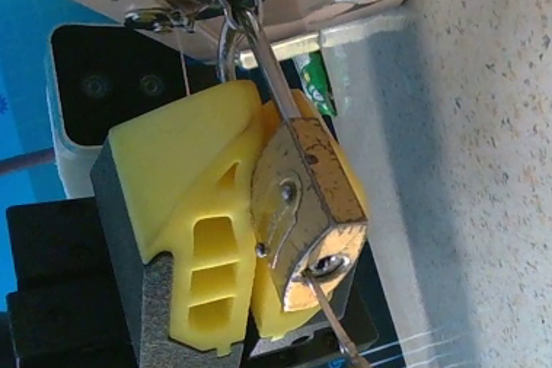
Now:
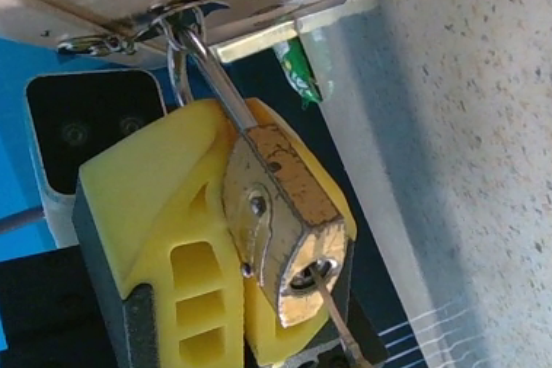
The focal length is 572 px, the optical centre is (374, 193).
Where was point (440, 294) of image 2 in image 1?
[439, 318]
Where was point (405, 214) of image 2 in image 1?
[412, 236]
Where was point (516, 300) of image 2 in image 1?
[523, 333]
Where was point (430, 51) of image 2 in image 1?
[465, 85]
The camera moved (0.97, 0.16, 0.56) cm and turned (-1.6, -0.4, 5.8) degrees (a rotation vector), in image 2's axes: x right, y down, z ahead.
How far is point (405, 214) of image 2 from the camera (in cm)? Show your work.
In image 1: (412, 236)
Lens distortion: small
Corrected for the turn = (412, 236) rotated by (1.6, 0.4, -5.8) degrees = (419, 216)
Parallax in x = 419 − 405 = 14 px
Pixels from centre = 419 − 374 = 45 px
Depth = (focal length × move right − pixels from centre × move ahead) ÷ parallax = (572 × 0.97 − 45 × 0.56) ÷ 14 = (554.84 − 25.2) ÷ 14 = 529.64 ÷ 14 = 37.8 cm
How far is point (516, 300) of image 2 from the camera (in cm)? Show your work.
In image 1: (523, 333)
Lens distortion: small
Corrected for the turn = (523, 333) rotated by (1.6, 0.4, -5.8) degrees = (539, 301)
Parallax in x = 539 − 516 = 23 px
Pixels from centre = 539 − 374 = 165 px
Depth = (focal length × move right − pixels from centre × move ahead) ÷ parallax = (572 × 0.97 − 165 × 0.56) ÷ 23 = (554.84 − 92.4) ÷ 23 = 462.44 ÷ 23 = 20.1 cm
